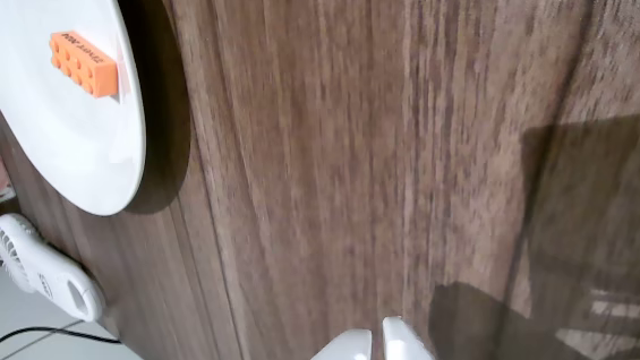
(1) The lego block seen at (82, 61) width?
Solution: I'd put it at 0.019 m.
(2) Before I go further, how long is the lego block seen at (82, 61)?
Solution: It's about 0.040 m long.
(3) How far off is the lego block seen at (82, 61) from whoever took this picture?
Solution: Close to 0.189 m.
